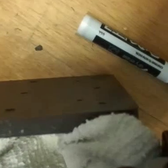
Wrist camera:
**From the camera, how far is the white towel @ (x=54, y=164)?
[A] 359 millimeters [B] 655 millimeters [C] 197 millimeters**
C

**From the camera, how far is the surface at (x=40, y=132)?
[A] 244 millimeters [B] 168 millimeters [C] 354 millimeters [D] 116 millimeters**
B

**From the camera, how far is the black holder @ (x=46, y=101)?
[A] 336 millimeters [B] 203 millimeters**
B

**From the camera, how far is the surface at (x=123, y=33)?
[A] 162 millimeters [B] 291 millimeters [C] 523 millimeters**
B

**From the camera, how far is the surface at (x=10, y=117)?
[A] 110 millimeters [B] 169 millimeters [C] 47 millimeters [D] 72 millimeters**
B

